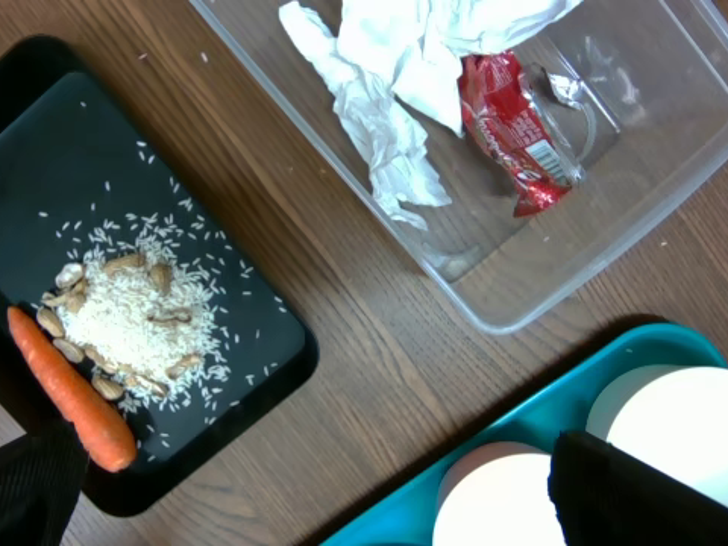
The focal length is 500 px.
**Question:** Someone who gets it wrong says the red wrapper is on which side of the gripper in the camera view, left or right?
[a] left
[b] right
**Answer:** [a]

**Question:** From the camera's view, which way should the gripper move to get away from the red wrapper: left or right?
[a] left
[b] right
**Answer:** [a]

**Question:** If the camera image were accidentally flipped horizontally once, which side of the gripper would the carrot be on, left or right?
[a] right
[b] left
**Answer:** [a]

**Question:** Would the test x < width / 2 evaluate to true for the carrot?
[a] yes
[b] no
**Answer:** [a]

**Question:** After rotating the image 180 degrees, would the red wrapper be shown lower than the carrot?
[a] no
[b] yes
**Answer:** [b]

